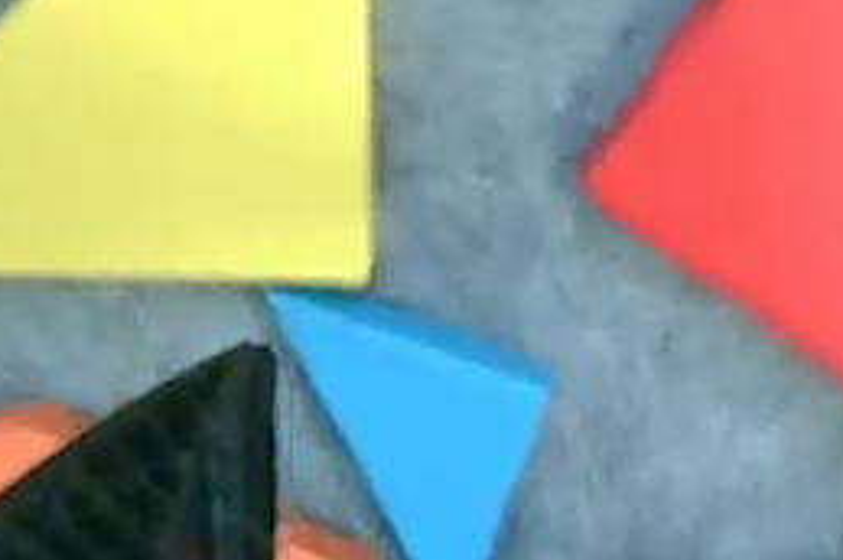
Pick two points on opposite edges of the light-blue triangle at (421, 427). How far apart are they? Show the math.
Real size ≈ 2.3 cm
Endpoints: (357, 464), (527, 368)
Size in the image = sqrt((527 - 357)^2 + (464 - 368)^2) = 195 px
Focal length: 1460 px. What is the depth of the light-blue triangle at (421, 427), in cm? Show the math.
Depth = focal length * real size / size in the image = 1460 * 2.3 / 195 = 17.2 cm
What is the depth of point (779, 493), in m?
0.177
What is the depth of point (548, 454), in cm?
17.8
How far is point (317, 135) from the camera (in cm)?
16.3
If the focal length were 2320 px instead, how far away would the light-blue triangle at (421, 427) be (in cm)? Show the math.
Depth = focal length * real size / size in the image = 2320 * 2.3 / 195 = 27.4 cm
